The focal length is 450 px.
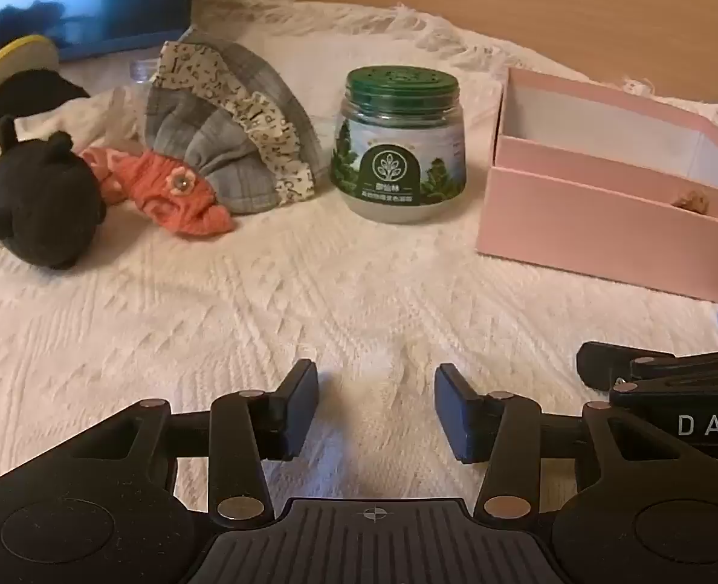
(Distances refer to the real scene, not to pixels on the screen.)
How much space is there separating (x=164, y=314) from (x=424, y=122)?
0.17m

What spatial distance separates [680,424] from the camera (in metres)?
0.09

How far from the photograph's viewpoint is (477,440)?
0.10m

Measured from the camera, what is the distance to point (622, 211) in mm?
195

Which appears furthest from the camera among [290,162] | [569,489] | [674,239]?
[290,162]

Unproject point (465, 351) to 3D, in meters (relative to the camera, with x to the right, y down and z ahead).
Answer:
(0.044, 0.025, 0.185)

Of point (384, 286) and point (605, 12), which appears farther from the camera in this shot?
point (605, 12)

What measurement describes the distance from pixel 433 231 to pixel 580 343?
0.357 feet

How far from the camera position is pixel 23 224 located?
19.4 centimetres

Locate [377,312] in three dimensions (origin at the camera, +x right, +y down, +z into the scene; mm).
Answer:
(8, 9, 206)

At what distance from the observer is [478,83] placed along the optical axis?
0.37m

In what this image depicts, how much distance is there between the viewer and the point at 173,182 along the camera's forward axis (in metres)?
0.25

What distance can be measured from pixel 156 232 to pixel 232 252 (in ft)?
0.20

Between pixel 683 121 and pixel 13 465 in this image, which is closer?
pixel 13 465

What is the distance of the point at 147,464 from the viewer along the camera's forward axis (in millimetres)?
70

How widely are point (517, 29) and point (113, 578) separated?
0.49 metres

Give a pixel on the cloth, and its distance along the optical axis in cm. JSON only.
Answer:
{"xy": [129, 327], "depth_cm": 19.5}

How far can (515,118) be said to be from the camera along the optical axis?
360 millimetres
